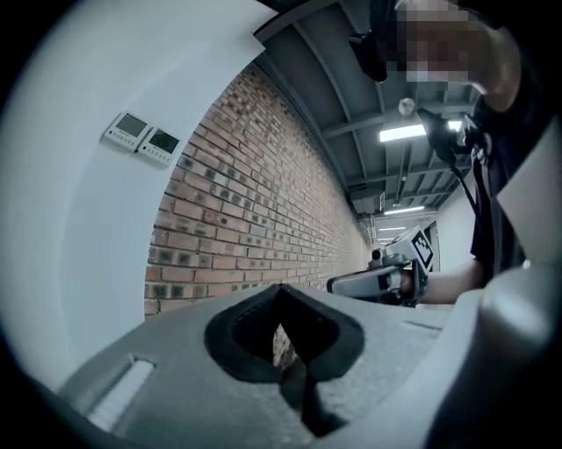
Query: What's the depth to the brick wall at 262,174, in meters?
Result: Maybe 0.786 meters.
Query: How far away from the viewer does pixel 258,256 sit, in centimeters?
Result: It's roughly 69.5 centimeters from the lens.
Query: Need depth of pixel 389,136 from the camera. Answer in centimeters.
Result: Its depth is about 120.3 centimeters.
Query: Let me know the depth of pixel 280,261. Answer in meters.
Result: About 0.834 meters.
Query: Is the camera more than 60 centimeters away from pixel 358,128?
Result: yes
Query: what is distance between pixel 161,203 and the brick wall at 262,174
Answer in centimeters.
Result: Looks like 56.6 centimeters.
